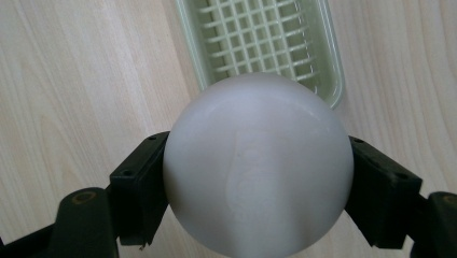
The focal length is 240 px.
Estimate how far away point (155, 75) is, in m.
0.17
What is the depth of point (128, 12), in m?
0.17
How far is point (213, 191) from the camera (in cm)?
7.2
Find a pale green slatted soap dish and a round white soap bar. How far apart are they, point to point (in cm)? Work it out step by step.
Pale green slatted soap dish: at (251, 36), depth ≈ 16.4 cm
Round white soap bar: at (258, 159), depth ≈ 6.8 cm
Gap across the image ≈ 7.5 cm
Depth gap = 16.4 − 6.8 = 9.6 cm
Straight-line distance = √(gap across the image² + depth gap²) = √(7.5² + 9.6²) = 12.2 cm
